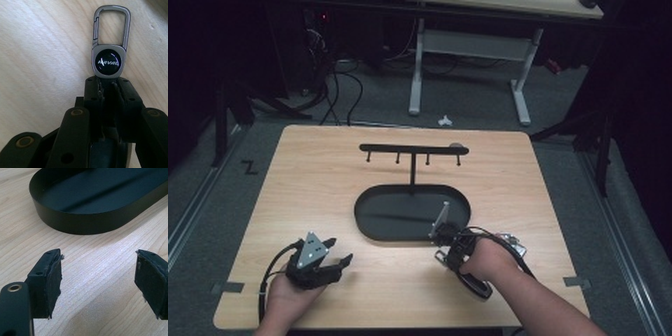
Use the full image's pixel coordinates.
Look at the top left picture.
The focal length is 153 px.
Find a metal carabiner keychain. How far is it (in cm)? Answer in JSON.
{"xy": [110, 52], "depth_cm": 7.8}
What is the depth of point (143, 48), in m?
0.098
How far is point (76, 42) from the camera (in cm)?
9.9
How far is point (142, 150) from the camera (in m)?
0.069
